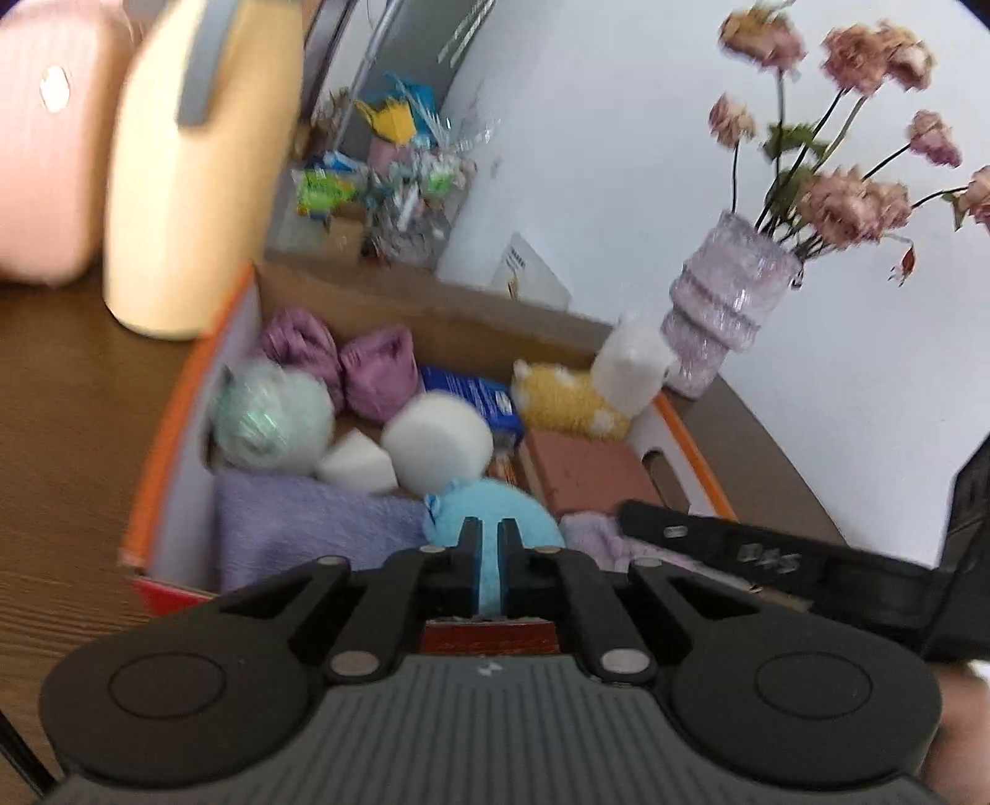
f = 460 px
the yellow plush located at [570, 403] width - 4.9 cm
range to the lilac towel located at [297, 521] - 19.4 cm
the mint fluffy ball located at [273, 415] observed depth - 20.7 cm
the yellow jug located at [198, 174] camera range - 21.7 cm
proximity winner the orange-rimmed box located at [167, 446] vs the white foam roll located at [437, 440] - the orange-rimmed box
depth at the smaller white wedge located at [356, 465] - 24.3 cm
